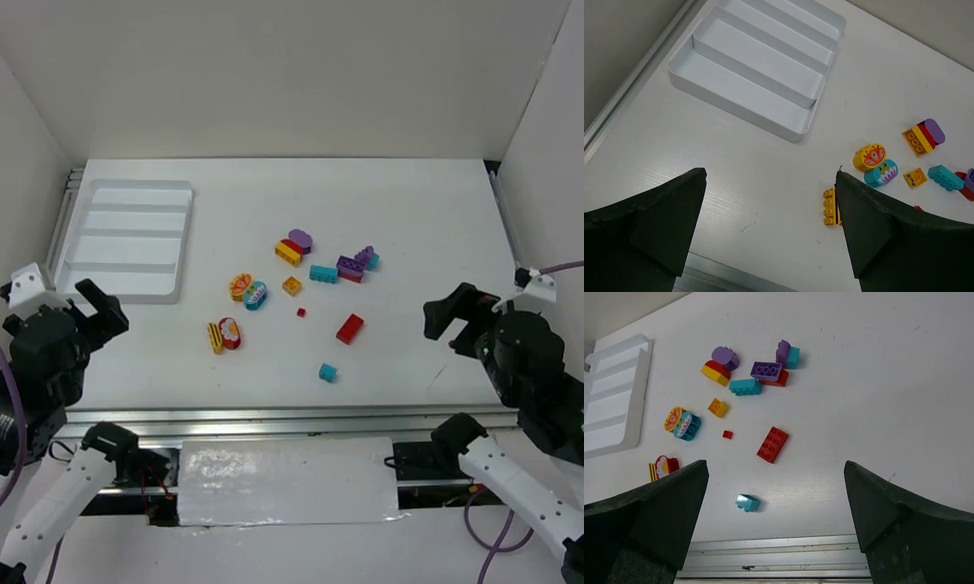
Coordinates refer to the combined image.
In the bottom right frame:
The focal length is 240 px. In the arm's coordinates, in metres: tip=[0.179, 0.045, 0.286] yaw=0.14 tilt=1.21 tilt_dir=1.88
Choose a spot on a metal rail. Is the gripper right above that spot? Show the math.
Metal rail: at (779, 559)
Spot straight below the gripper: (849, 494)
Offset right in the image ≈ -0.128 m
Offset up in the image ≈ -0.108 m
Image right, in the arm's axes = (cos(yaw), sin(yaw)) = (cos(0.14), sin(0.14)) = (0.990, 0.140)
Image up, in the arm's axes = (-sin(yaw), cos(yaw)) = (-0.140, 0.990)
Move = offset right * image right + offset up * image up = -0.128 * (0.990, 0.140) + (-0.108) * (-0.140, 0.990) = (-0.112, -0.125) m
Target = tip + move = (0.179, 0.045) + (-0.112, -0.125) = (0.067, -0.080) m
Length of the move = sqrt((-0.112)^2 + (-0.125)^2) = 0.168 m
Lined up (within 0.02 m)? 0.168 >= 0.02, so no
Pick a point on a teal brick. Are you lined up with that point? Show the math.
Teal brick: at (747, 502)
Spot straight below the gripper: (849, 494)
Offset right in the image ≈ -0.172 m
Offset up in the image ≈ -0.013 m
Image right, in the arm's axes = (cos(yaw), sin(yaw)) = (cos(0.14), sin(0.14)) = (0.990, 0.140)
Image up, in the arm's axes = (-sin(yaw), cos(yaw)) = (-0.140, 0.990)
Move = offset right * image right + offset up * image up = -0.172 * (0.990, 0.140) + (-0.013) * (-0.140, 0.990) = (-0.168, -0.037) m
Target = tip + move = (0.179, 0.045) + (-0.168, -0.037) = (0.011, 0.008) m
Length of the move = sqrt((-0.168)^2 + (-0.037)^2) = 0.172 m
Lined up (within 0.02 m)? 0.172 >= 0.02, so no
